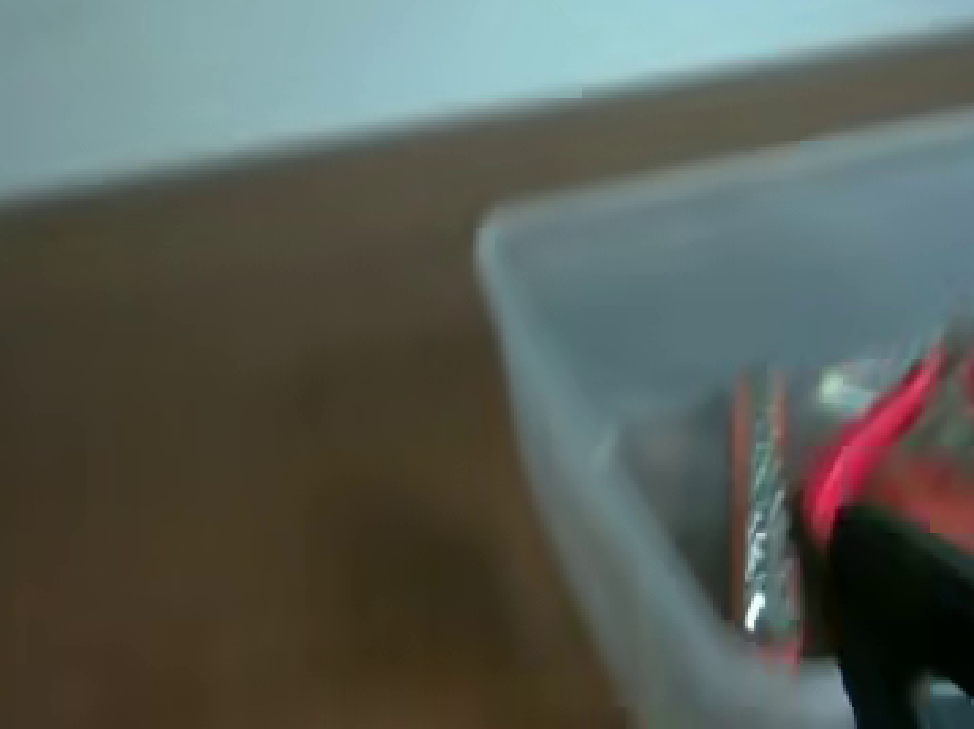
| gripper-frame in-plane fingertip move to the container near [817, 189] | 5.8 inches to the right, then 2.0 inches down. |
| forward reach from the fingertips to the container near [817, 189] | 8.8 inches. |
